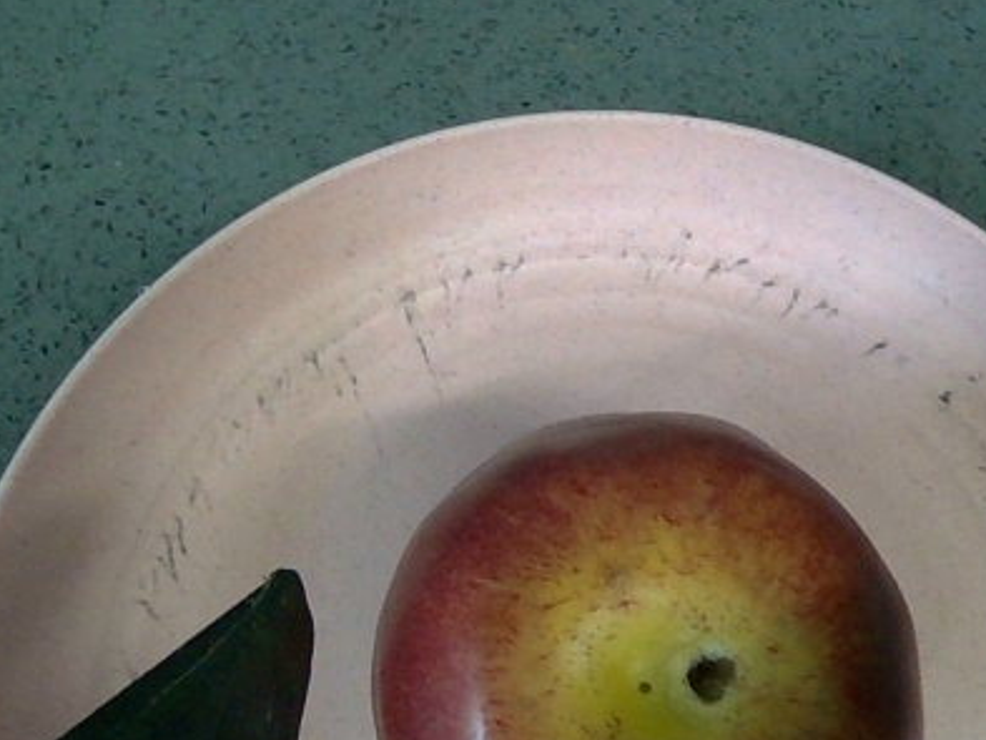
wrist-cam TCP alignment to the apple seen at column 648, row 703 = Left 0.5 cm and down 1.7 cm.
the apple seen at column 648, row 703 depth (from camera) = 11.4 cm.
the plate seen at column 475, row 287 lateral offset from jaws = Left 3.9 cm.
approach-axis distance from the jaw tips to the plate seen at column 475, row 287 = 12.2 cm.
